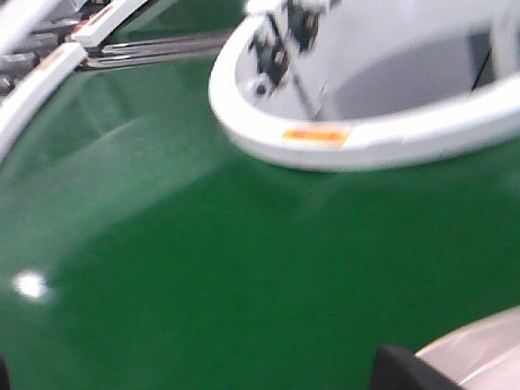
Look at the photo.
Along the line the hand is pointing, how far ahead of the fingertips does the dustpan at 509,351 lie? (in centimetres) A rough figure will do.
That'd be 24 cm.
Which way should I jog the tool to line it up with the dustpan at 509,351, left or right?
I'm going with right.
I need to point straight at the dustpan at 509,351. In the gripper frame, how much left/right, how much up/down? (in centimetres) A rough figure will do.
Move 23 cm to the right and 14 cm down.
